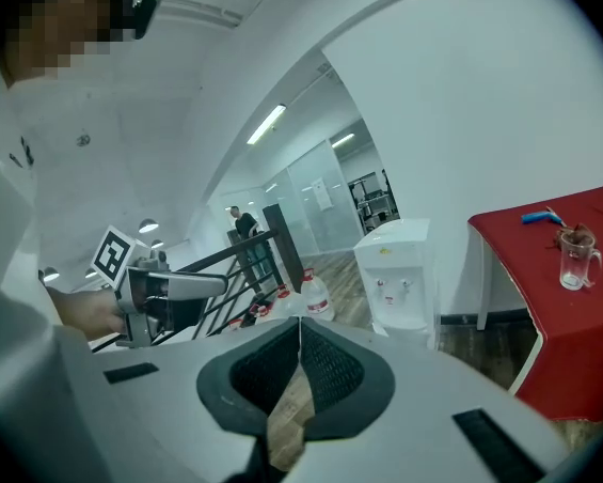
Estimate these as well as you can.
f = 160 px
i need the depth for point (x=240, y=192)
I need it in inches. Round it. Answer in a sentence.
In this image, the depth of point (x=240, y=192) is roughly 161 inches.
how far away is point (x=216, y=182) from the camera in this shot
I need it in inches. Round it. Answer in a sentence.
From where the picture was taken, point (x=216, y=182) is about 98 inches away.
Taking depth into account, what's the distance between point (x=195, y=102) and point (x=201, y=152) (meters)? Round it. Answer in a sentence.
A string stretched from point (x=195, y=102) to point (x=201, y=152) would measure 0.88 meters.
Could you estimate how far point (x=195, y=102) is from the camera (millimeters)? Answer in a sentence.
Point (x=195, y=102) lies at roughly 1806 millimeters from the camera.
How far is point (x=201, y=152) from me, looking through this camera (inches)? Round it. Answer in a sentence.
Point (x=201, y=152) appears at a camera distance of 84 inches.
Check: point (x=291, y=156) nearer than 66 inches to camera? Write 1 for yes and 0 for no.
0
